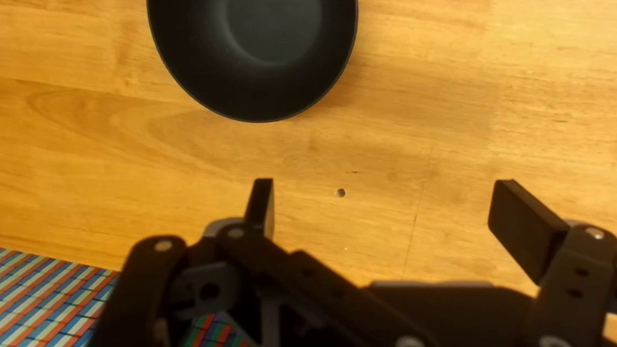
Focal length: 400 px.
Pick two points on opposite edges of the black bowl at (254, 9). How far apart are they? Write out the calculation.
Actual size: about 16.8 cm
Opposite edges: (153, 36), (355, 36)
Size in the image = 355 - 153 = 202 px
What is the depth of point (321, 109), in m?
0.405
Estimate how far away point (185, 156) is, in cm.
44.3
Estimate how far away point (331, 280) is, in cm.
8.9
